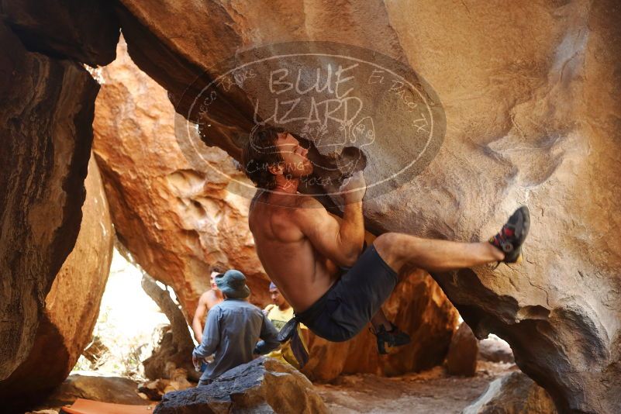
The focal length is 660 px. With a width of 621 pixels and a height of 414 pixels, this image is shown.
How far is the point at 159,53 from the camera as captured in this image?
4.23 meters

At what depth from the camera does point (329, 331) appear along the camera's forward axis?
340cm

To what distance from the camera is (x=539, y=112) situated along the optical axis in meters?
3.67

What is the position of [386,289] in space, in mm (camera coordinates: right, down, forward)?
(371, 403, 3209)

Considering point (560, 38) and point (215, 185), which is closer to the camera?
point (560, 38)

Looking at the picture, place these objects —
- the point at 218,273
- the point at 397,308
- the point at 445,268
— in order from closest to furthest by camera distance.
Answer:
the point at 445,268 < the point at 218,273 < the point at 397,308

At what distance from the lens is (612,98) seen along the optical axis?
3674 mm

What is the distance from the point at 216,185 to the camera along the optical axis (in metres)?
7.46

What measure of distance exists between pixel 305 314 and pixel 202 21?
1759mm

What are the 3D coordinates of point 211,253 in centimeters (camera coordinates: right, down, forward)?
(-113, 53, 751)

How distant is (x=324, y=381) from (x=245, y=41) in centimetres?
508

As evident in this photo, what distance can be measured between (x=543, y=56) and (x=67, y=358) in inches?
199

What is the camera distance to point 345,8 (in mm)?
3723

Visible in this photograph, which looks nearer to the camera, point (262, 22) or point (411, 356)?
point (262, 22)

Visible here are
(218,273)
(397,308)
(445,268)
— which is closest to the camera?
(445,268)

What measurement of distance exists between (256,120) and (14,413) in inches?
153

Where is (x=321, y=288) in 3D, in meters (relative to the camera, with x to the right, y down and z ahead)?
(0.06, 0.43, 3.45)

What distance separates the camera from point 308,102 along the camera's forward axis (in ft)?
12.4

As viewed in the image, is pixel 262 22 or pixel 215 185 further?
pixel 215 185

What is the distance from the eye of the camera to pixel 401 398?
734 cm

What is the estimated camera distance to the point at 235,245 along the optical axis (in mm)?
7441

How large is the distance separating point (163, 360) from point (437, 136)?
5603 millimetres

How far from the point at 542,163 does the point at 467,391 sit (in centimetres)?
477
